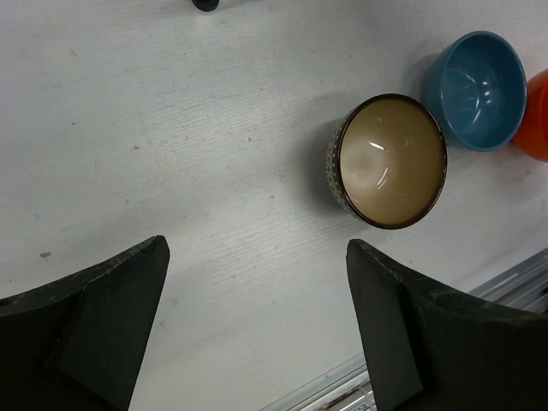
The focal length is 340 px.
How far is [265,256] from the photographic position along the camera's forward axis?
0.309 meters

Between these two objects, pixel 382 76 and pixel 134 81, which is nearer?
pixel 134 81

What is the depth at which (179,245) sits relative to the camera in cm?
28.4

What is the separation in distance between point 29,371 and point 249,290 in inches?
9.68

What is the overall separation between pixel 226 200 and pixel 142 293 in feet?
0.579

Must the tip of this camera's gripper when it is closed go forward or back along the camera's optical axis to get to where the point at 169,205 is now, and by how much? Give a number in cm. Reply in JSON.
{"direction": "forward", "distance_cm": 13.0}

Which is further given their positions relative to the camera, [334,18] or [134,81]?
[334,18]

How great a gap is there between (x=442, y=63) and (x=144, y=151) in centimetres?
28.1

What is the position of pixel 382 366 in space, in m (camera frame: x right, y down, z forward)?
(0.036, 0.049, 0.103)

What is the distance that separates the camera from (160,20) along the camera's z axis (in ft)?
0.881

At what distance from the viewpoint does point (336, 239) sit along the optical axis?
1.090 ft

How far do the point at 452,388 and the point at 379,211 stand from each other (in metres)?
0.251

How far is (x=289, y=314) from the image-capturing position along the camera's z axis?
0.321 metres

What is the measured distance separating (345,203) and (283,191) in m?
0.064

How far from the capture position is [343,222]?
334mm

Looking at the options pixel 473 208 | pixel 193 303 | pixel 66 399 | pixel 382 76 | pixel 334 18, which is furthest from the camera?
pixel 473 208

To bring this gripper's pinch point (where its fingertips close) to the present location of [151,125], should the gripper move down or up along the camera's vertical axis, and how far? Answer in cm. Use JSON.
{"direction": "up", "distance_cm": 8.4}

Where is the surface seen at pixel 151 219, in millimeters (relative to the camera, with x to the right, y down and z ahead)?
(-95, 9, 275)

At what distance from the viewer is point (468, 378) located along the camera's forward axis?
2.42 inches

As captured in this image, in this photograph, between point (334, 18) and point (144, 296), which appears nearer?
point (144, 296)

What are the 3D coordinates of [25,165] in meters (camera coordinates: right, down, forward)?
(-0.178, -0.032, 0.244)

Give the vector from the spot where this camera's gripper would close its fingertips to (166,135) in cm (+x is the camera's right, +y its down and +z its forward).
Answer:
(-7.7, -7.7, 12.6)

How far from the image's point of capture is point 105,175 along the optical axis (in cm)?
26.2

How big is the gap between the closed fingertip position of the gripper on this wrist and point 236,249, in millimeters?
154

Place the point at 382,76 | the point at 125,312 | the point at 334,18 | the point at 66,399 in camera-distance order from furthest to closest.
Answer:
the point at 382,76 > the point at 334,18 > the point at 125,312 > the point at 66,399

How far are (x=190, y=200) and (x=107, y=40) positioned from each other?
139 mm

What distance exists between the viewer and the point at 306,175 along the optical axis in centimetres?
31.8
